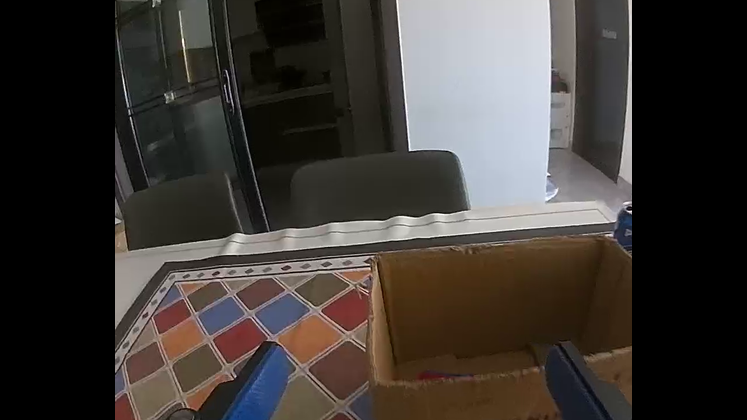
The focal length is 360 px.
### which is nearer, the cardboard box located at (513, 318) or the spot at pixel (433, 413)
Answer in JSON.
{"result": "spot at pixel (433, 413)"}

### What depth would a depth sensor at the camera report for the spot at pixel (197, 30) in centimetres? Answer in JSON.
{"result_cm": 134.7}

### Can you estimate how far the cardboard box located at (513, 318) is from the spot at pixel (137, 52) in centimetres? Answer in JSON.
{"result_cm": 192.3}

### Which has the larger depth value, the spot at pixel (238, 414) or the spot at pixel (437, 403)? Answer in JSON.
{"result": "spot at pixel (437, 403)"}

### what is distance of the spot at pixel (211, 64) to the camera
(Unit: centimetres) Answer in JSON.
{"result_cm": 142.2}

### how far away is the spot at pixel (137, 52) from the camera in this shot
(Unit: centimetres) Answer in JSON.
{"result_cm": 137.9}

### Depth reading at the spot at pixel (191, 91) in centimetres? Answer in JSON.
{"result_cm": 147.5}

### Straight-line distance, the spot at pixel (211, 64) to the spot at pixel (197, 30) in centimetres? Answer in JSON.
{"result_cm": 18.7}

